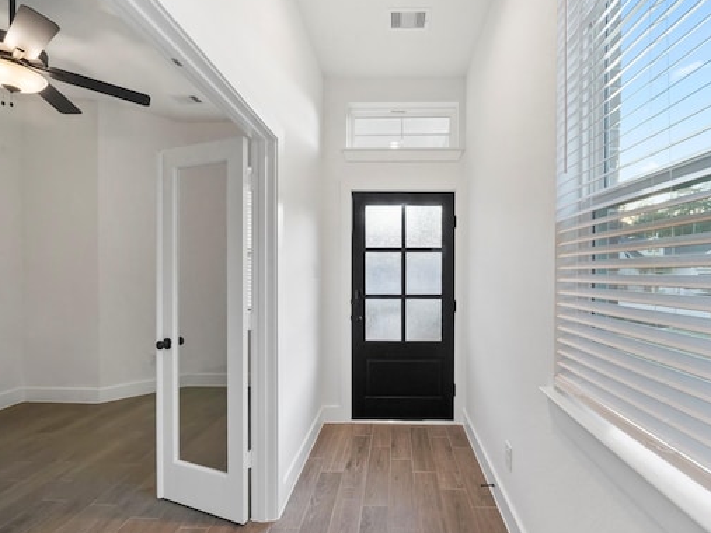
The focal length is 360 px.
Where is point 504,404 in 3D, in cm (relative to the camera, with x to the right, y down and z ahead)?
(83, 77, 193)

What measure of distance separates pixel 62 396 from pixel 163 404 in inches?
99.2

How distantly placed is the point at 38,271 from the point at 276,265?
3360 millimetres

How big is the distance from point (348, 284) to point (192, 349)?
1.45m

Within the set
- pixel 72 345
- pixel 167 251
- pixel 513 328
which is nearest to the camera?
pixel 513 328

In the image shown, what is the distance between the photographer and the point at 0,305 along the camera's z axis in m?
3.78

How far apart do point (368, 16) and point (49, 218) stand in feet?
11.9

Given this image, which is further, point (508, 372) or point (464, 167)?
point (464, 167)

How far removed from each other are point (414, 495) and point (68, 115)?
4.58m

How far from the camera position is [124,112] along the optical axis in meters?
3.96

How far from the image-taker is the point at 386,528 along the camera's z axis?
1.85 meters

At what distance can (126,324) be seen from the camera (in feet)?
13.1

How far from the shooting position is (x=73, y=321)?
392 cm

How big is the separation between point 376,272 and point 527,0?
215 cm

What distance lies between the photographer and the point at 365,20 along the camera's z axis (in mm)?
2593

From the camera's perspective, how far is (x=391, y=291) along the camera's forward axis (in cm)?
326

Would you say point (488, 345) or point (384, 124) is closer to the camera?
point (488, 345)

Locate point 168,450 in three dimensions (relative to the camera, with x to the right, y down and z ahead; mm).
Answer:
(-1061, 1066, 2172)

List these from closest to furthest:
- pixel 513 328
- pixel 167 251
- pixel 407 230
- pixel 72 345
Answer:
pixel 513 328, pixel 167 251, pixel 407 230, pixel 72 345

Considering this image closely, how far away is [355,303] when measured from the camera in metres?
3.28

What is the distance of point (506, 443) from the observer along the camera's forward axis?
6.13ft

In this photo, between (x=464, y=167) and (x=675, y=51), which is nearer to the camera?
(x=675, y=51)

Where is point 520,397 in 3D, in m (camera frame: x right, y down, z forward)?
(0.80, 0.63, 1.66)
